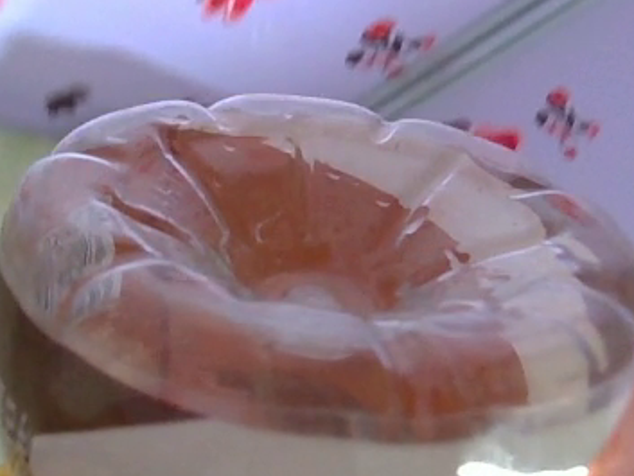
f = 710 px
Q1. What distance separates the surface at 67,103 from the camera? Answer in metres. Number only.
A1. 0.571

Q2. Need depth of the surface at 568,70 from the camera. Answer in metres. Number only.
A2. 0.696

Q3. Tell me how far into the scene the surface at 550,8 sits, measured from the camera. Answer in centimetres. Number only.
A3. 69.2

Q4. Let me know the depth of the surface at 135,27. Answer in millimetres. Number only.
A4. 523

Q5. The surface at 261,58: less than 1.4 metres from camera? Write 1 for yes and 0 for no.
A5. 1

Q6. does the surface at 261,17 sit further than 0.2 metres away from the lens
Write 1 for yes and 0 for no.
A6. 1

